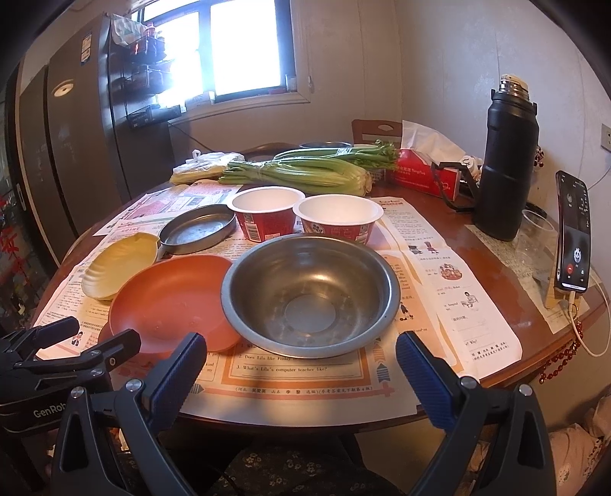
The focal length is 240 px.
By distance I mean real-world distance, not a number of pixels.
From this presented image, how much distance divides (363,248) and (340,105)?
140.4cm

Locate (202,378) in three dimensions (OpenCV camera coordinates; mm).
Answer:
(-81, 90, 161)

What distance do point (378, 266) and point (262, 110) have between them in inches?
55.73

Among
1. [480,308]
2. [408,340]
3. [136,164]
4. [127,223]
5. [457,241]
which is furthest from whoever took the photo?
[136,164]

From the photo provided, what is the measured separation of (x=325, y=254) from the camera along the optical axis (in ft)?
0.784

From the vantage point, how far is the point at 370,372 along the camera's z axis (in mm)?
163

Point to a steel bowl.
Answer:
(309, 293)

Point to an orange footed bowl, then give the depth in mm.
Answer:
(172, 301), 228 mm

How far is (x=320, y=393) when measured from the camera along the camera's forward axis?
0.499ft

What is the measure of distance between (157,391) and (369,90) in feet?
5.435

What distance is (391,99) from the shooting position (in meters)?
1.165

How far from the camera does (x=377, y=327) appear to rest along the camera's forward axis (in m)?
0.149

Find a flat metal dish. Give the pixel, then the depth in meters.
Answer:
(199, 228), 0.371 meters

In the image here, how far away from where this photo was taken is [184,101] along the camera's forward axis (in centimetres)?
108.7

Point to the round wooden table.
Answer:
[535, 336]

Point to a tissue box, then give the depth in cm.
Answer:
[424, 174], 43.7 cm

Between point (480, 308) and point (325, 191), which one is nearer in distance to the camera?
point (480, 308)

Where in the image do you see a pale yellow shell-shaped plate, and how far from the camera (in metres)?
[122,263], 0.289 metres

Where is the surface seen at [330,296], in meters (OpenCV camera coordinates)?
(0.027, 0.029, 0.230)

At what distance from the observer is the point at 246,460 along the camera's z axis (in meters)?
0.197

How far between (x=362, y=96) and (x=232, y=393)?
160.8 cm

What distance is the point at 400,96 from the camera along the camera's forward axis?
3.778ft

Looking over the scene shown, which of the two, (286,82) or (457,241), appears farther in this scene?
(286,82)
